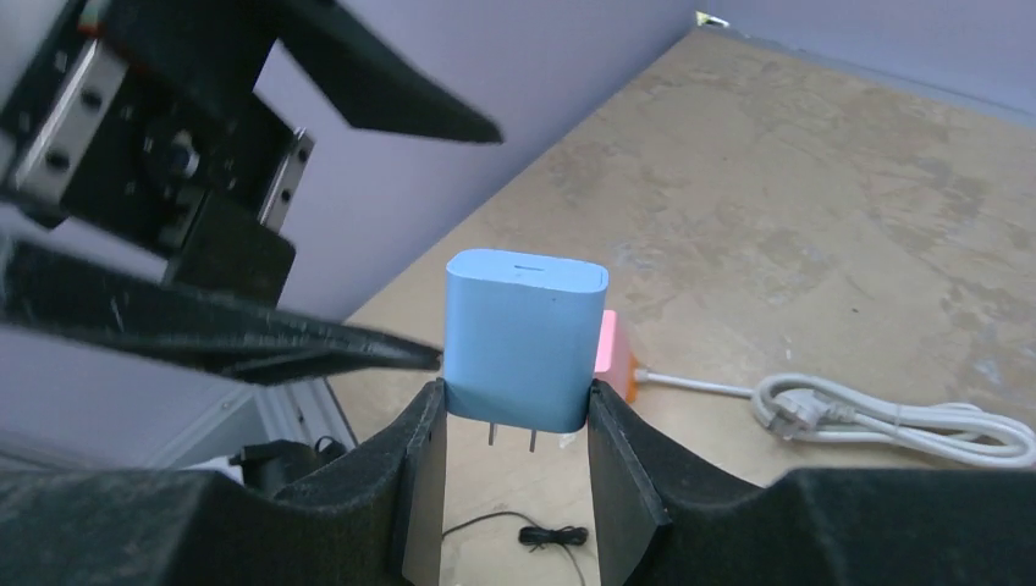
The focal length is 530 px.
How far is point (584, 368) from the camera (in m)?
0.14
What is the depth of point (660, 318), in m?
0.53
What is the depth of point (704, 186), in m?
0.60
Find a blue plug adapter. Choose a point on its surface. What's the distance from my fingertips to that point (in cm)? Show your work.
Where the fingertips would meet: pixel (521, 394), depth ≈ 14.8 cm
Blue plug adapter: pixel (523, 298), depth ≈ 13.2 cm
Ahead = object depth − fingertip depth = 13.2 − 14.8 = -1.6 cm
Right of the fingertips ≈ 0.1 cm
Down from the fingertips ≈ -2.7 cm
Straight-line distance = √(ahead² + right² + down²) = √((-1.6)² + 0.1² + (-2.7)²) = 3.1 cm
